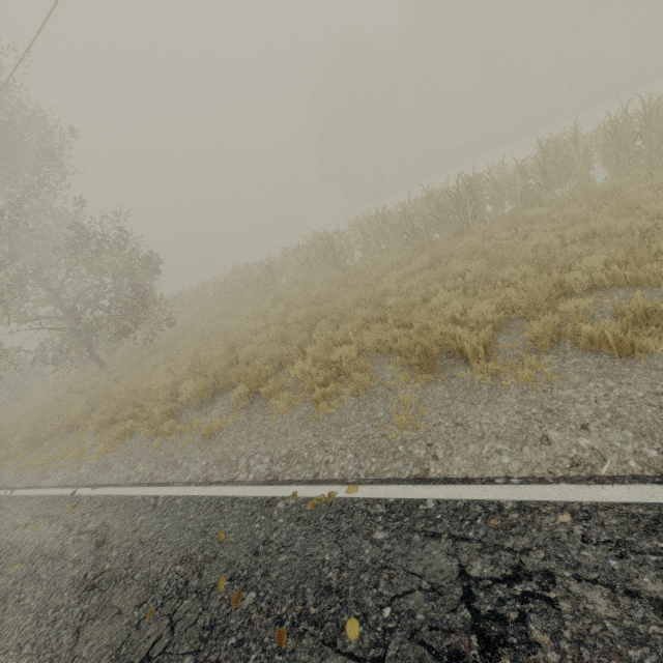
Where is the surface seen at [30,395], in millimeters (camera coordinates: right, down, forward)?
(-18766, 3973, 20672)

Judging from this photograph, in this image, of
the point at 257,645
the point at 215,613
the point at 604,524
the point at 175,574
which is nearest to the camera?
the point at 604,524

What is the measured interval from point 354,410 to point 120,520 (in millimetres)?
4108

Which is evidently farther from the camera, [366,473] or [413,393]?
[413,393]

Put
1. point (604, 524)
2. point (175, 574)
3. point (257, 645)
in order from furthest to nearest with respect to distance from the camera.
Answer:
point (175, 574) > point (257, 645) > point (604, 524)

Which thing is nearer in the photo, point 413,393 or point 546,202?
point 413,393

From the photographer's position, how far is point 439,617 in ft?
7.95

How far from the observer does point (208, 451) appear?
630 centimetres

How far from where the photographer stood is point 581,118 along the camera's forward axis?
24359 millimetres

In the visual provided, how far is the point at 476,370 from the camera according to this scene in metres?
4.81

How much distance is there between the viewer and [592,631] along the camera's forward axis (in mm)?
2041

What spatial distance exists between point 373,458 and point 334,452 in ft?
2.23

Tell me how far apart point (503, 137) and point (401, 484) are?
3497 centimetres

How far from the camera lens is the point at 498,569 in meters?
2.54

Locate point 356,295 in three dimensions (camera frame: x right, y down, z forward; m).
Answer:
(0.77, -1.08, 10.06)

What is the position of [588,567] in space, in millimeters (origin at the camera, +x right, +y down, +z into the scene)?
(1802, 1650, 2320)

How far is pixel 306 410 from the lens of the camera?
6027 millimetres

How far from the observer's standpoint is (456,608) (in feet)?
7.97

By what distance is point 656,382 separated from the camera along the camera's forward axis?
138 inches

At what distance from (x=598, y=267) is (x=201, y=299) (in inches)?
860

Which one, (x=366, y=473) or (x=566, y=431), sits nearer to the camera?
(x=566, y=431)
